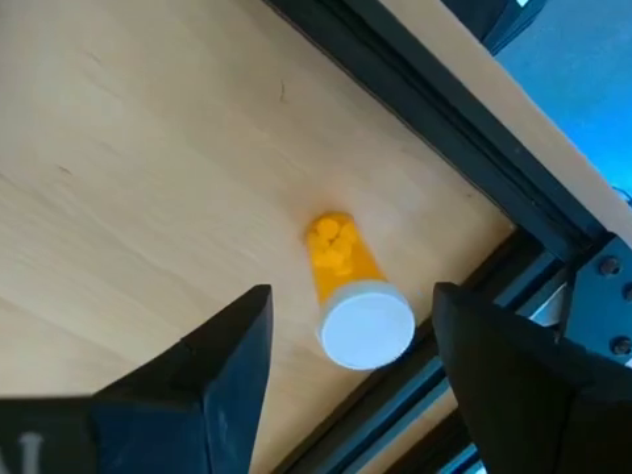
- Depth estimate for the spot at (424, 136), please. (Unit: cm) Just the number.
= 14.2
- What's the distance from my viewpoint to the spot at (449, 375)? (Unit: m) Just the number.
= 0.096
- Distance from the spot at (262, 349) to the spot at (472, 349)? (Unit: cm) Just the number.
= 4.4
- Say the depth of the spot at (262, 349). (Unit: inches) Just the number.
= 3.7
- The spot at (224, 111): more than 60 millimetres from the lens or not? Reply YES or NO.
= YES.
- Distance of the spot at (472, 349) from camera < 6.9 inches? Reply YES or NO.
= YES.
